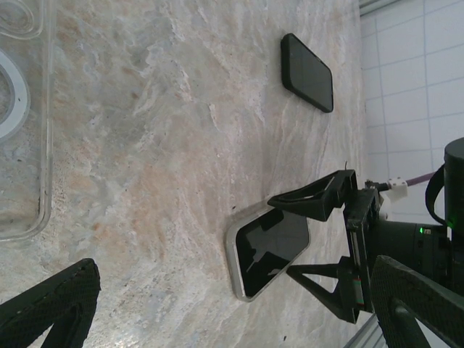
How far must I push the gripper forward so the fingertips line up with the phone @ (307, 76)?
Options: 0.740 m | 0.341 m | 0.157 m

0.341 m

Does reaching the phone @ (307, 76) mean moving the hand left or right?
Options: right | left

right

